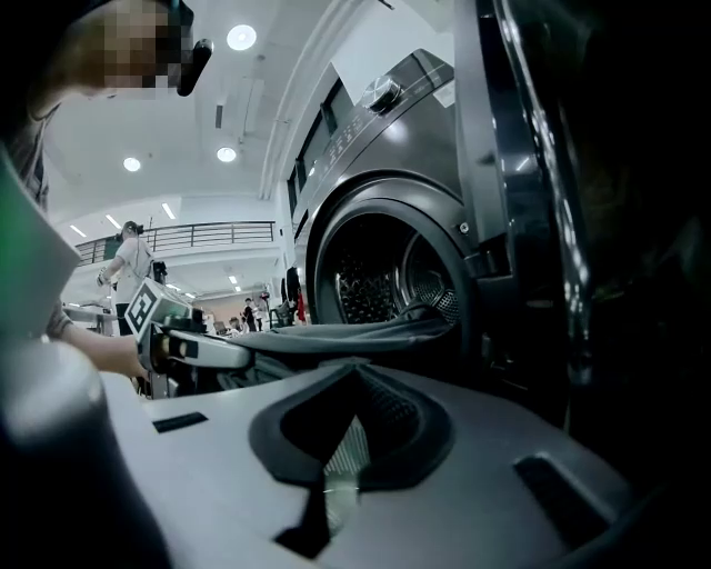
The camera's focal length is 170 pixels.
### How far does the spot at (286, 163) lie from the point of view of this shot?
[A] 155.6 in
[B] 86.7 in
A

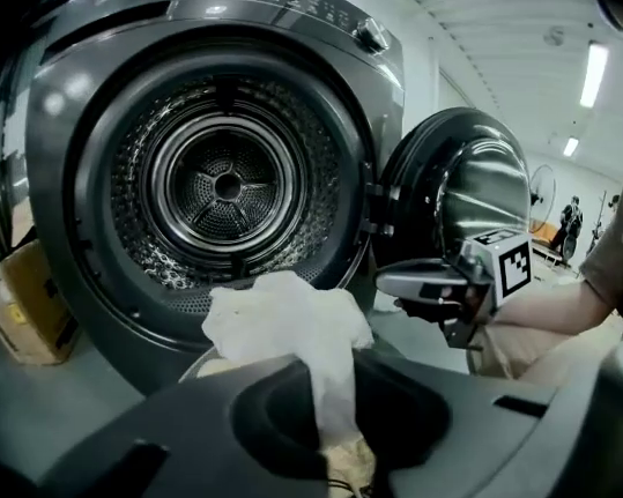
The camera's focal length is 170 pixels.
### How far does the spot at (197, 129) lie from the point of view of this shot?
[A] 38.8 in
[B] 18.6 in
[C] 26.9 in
B

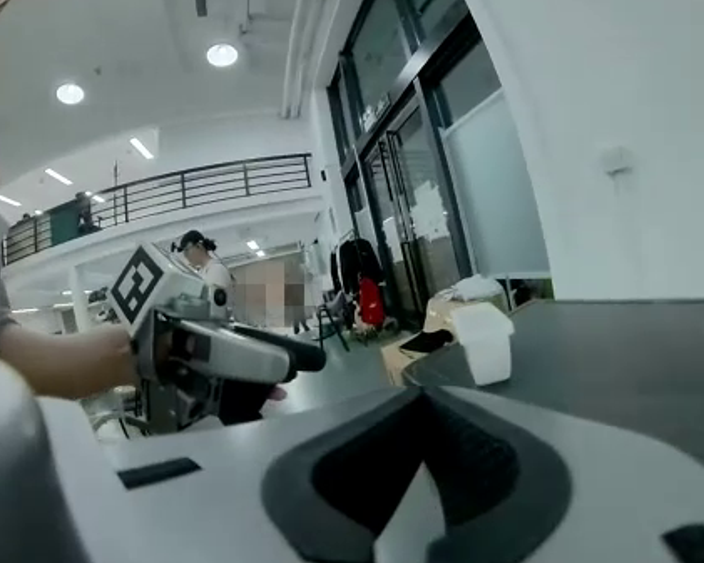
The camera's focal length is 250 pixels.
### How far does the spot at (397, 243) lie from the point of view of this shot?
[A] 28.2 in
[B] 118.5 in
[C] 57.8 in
B

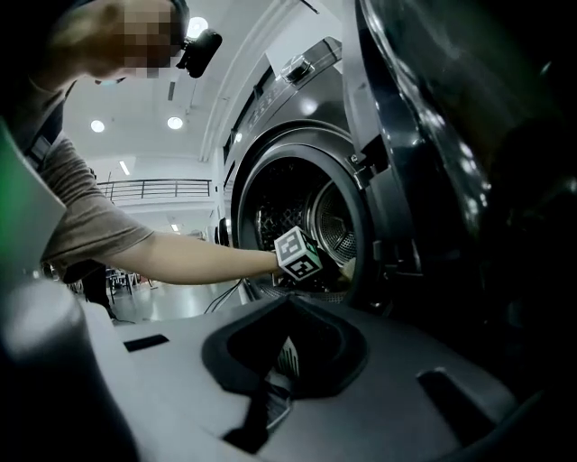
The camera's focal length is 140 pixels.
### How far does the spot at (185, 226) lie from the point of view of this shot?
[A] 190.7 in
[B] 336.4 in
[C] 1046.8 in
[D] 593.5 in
A

